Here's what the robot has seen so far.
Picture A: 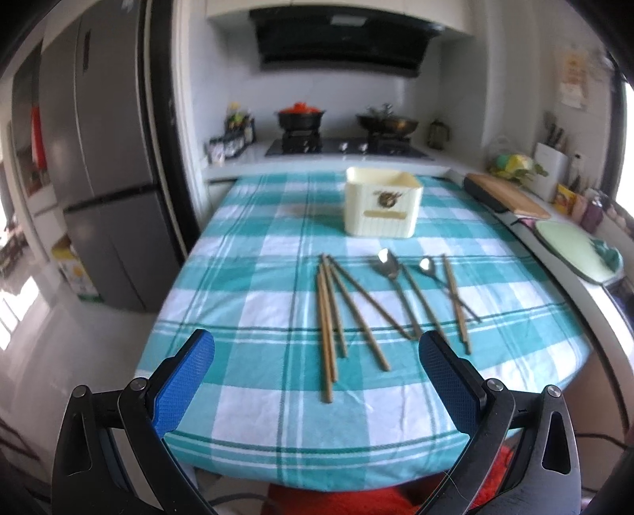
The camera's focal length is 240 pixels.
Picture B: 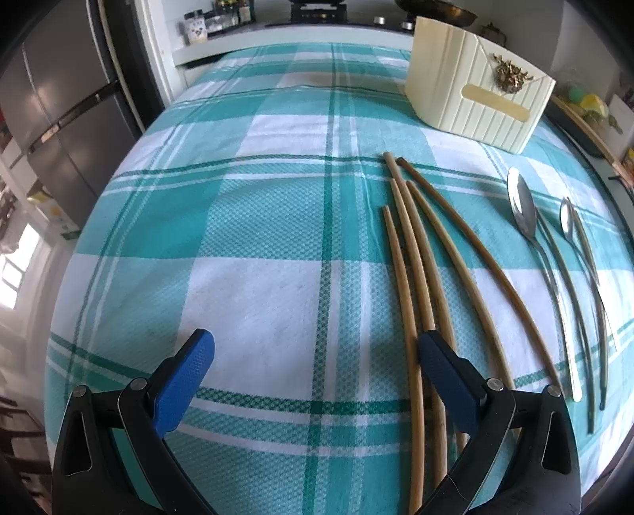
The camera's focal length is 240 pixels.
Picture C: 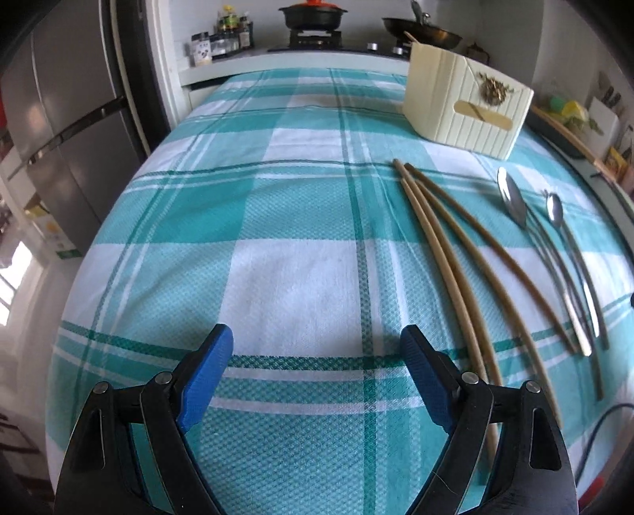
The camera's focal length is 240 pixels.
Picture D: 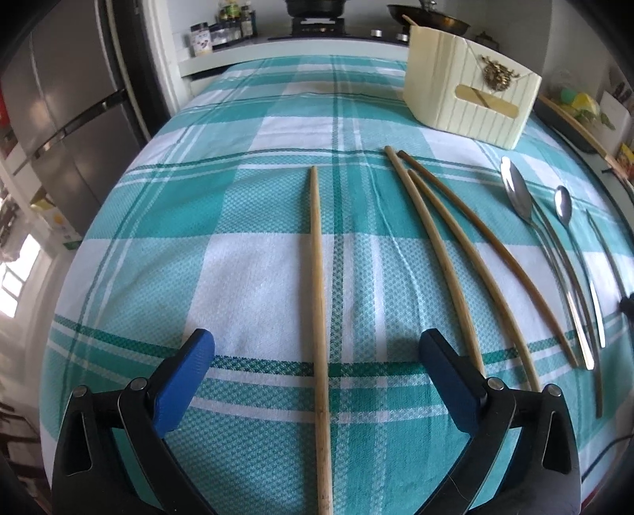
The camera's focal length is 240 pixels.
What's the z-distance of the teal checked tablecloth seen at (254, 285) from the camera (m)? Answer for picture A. 0.419 m.
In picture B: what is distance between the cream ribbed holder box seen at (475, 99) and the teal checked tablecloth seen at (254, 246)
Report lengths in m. 0.260 m.
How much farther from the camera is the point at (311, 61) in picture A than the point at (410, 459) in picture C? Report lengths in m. 0.883 m.
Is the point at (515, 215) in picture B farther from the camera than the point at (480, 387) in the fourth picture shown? Yes.
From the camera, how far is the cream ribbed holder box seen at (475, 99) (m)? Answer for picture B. 0.170 m.
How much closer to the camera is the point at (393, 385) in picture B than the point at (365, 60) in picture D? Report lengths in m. 0.350 m.
